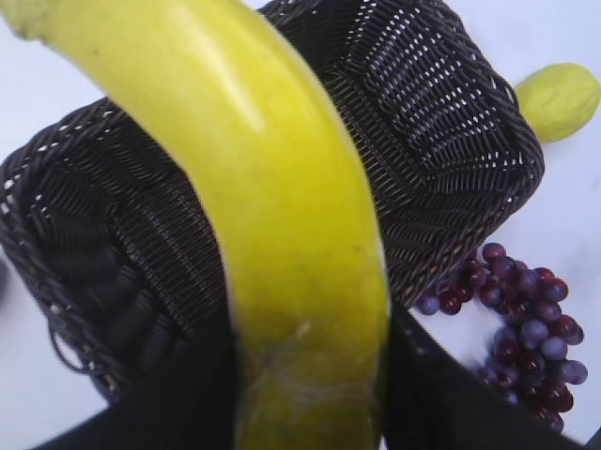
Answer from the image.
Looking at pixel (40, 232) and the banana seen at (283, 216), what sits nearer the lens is the banana seen at (283, 216).
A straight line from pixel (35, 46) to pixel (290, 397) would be 34.5cm long.
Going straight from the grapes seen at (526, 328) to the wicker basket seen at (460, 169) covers 13.5cm.
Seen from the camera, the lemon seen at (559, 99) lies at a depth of 36.4cm.
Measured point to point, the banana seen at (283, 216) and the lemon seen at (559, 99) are 35.8cm apart.
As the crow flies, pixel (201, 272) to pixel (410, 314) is 25.6cm.
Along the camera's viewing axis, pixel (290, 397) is 8.9cm out.
